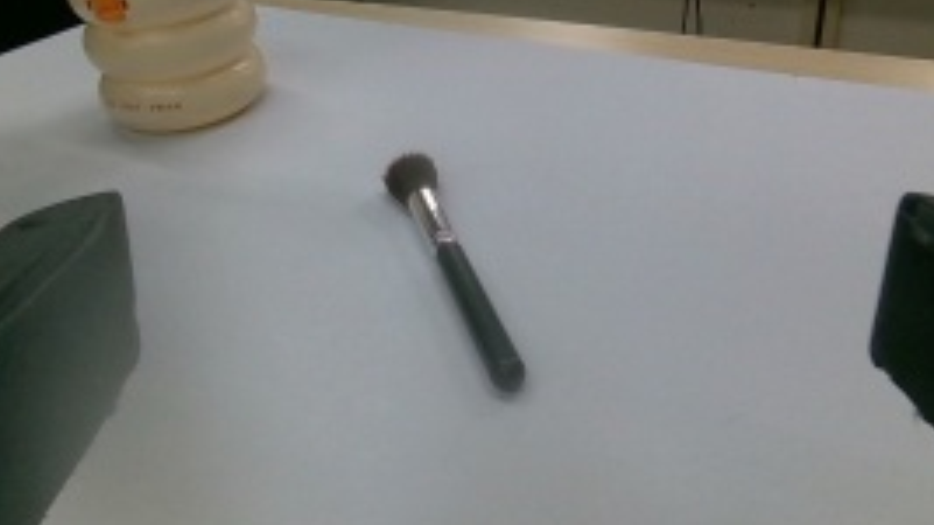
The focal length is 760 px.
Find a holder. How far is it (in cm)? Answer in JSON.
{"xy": [169, 40], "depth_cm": 42.1}
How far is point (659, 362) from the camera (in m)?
0.250
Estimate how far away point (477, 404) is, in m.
0.242
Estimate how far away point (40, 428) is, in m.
0.069
